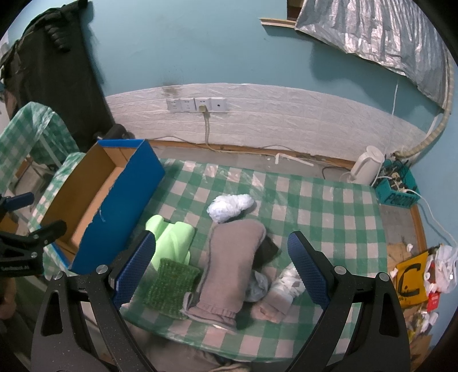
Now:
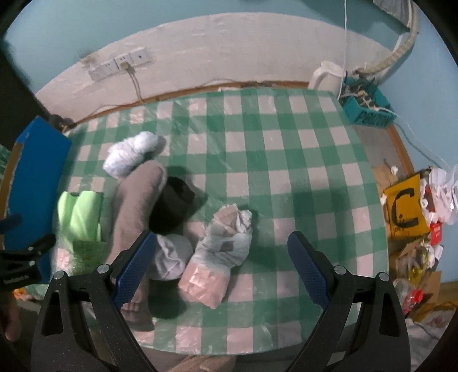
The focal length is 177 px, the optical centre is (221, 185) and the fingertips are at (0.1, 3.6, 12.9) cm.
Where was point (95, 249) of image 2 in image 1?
[185, 271]
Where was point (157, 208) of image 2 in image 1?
[256, 254]
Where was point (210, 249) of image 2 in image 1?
[286, 284]
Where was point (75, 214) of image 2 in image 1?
[169, 238]
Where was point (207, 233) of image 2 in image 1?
[286, 274]
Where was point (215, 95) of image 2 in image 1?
[297, 178]
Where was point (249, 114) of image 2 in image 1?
[316, 199]
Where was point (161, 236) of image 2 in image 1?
[257, 272]
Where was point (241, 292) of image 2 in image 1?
[292, 316]
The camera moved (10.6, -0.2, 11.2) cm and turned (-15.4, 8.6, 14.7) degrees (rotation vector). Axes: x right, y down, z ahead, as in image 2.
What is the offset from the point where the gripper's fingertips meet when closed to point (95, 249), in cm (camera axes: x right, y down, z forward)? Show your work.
Match in image 1: (185, 271)
Lens distortion: too large to triangulate
Depth by eye ~ 19.8 cm
Right of the camera ~ -18.4 cm
Down from the camera ~ 9.4 cm
Offset = (right, down, depth) - fingertips = (-18.4, 9.4, 19.8) - (0.1, 3.6, 12.9) = (-18.5, 5.8, 6.9) cm
Between the fingers? no
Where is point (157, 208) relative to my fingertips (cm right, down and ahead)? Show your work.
Match in image 1: (256, 254)
Lens distortion: too large to triangulate
Depth by eye ~ 19.9 cm
Right of the camera ~ -7.6 cm
Down from the camera ~ 2.8 cm
Offset = (right, down, depth) - fingertips = (-7.6, 2.8, 19.9) - (0.1, 3.6, 12.9) = (-7.7, -0.8, 7.0) cm
Between the fingers? no
